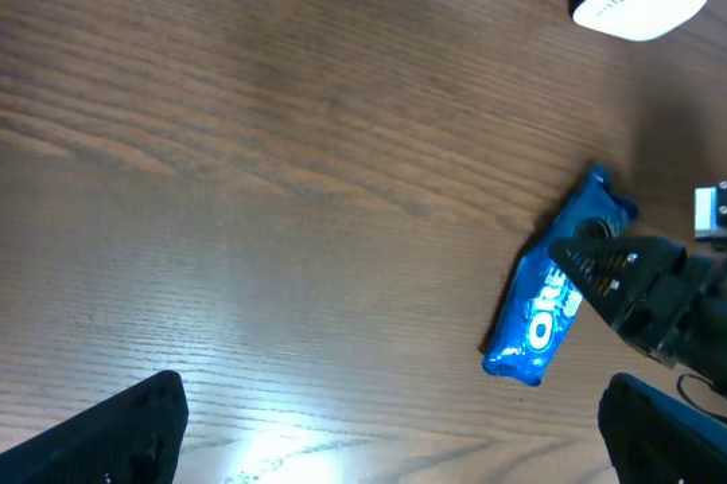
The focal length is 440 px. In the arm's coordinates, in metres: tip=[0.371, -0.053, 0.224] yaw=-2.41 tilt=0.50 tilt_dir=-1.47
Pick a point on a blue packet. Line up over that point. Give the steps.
Blue packet: at (544, 297)
Where the gripper would land: (290, 270)
Offset right in the image ≈ 0.193 m
Offset up in the image ≈ -0.021 m
Image right, in the arm's axes = (cos(yaw), sin(yaw)) = (cos(-2.41), sin(-2.41)) = (-0.744, -0.668)
Image up, in the arm's axes = (-sin(yaw), cos(yaw)) = (0.668, -0.744)
Move = offset right × image right + offset up × image up = 0.193 × (-0.744, -0.668) + (-0.021) × (0.668, -0.744) = (-0.158, -0.113) m
Goal = tip + move = (0.371, -0.053) + (-0.158, -0.113) = (0.213, -0.166) m
Length of the move = √((-0.158)² + (-0.113)²) = 0.194 m
Already lined up (within 0.02 m)? 0.194 ≥ 0.02, so no
